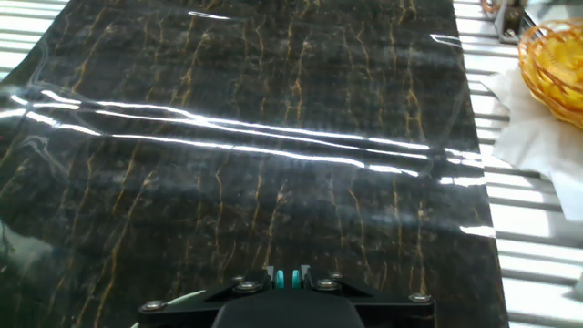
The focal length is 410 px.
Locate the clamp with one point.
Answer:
(291, 279)

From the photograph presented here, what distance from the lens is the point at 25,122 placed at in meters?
0.502

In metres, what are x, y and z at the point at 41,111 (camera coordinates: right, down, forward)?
(-0.314, -0.060, 0.514)

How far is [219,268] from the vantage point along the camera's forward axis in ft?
1.286

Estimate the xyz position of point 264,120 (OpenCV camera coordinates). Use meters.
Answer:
(-0.036, -0.048, 0.504)

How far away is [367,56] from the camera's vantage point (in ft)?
1.881

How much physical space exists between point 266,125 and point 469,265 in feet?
0.880

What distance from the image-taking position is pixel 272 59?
22.47 inches

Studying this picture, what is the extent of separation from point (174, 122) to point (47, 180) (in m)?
0.150

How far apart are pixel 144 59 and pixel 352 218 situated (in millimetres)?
365

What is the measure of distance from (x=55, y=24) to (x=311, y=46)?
1.278 feet

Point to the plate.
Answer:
(187, 298)

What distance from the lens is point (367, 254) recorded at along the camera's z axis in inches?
15.76

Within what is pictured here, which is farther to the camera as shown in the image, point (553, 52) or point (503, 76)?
point (503, 76)

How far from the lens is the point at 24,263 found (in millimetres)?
395

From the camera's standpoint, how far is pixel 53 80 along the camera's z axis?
0.547 metres

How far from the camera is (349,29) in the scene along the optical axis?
61.0cm

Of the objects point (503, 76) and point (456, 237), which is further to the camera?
point (503, 76)

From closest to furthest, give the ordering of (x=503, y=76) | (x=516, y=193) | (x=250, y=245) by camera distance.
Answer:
(x=250, y=245)
(x=516, y=193)
(x=503, y=76)
